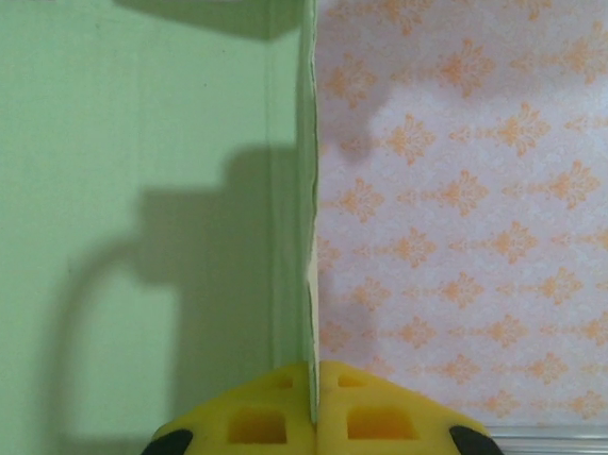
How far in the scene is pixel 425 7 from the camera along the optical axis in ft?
1.355

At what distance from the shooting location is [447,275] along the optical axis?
0.549 meters

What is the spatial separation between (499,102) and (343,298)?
1.045 ft

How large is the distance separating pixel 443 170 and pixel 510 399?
1.288ft

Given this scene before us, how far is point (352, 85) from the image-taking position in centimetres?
45.7

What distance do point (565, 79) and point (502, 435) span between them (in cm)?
53.4

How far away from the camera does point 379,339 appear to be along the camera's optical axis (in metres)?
0.613

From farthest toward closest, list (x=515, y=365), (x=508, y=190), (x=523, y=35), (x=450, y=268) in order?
(x=515, y=365) > (x=450, y=268) > (x=508, y=190) > (x=523, y=35)

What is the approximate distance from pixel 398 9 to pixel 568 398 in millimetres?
599

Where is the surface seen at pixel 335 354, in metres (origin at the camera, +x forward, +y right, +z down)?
(0.637, 0.049, 0.195)

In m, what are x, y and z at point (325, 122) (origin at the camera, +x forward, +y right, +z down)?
(0.481, 0.025, -0.121)

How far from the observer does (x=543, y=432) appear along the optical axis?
0.635 m

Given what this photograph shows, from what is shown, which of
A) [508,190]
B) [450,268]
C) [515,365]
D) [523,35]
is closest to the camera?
[523,35]

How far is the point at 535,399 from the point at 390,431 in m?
0.682

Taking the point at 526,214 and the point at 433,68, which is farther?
the point at 526,214

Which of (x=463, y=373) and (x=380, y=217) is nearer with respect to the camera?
(x=380, y=217)

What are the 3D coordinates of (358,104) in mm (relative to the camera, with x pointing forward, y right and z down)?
(465, 61, -138)

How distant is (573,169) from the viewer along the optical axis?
463 mm

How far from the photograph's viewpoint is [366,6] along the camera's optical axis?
420 mm

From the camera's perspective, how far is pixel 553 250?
51.1 cm

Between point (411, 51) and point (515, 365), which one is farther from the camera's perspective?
point (515, 365)

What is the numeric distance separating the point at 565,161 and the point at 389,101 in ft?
0.699

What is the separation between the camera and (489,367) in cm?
60.8
